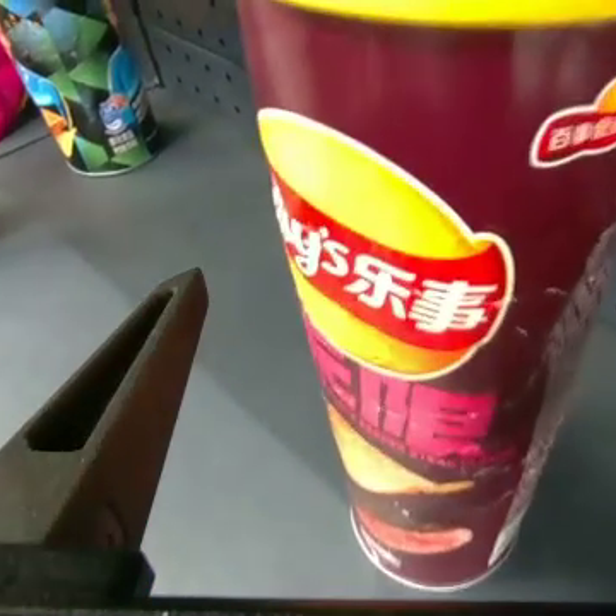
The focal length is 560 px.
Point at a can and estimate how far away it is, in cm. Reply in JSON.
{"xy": [72, 59], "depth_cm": 31.2}
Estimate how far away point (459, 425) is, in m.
0.104
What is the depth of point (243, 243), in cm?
32.7
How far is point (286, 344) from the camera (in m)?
0.276
